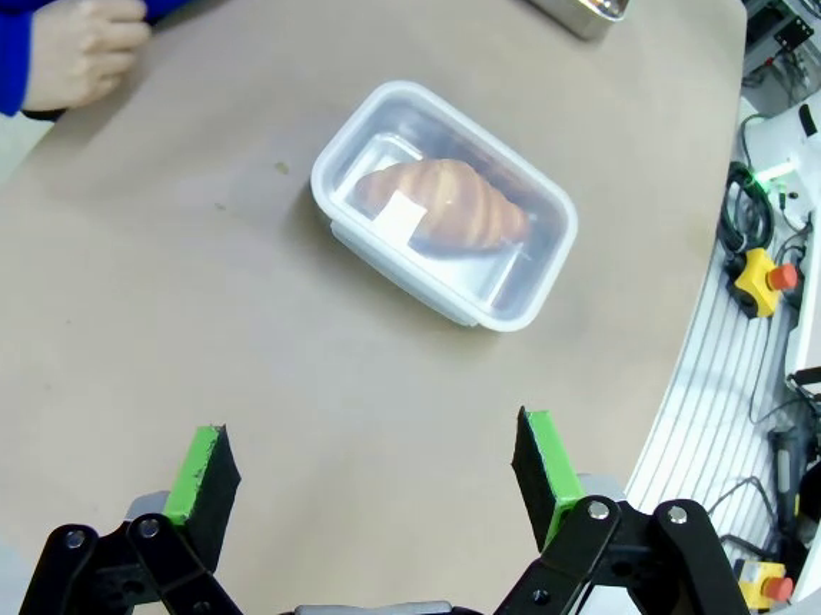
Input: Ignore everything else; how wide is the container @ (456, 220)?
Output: 13.5cm
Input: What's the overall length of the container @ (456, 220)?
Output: 19.4cm
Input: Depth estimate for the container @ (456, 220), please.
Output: 38.7cm
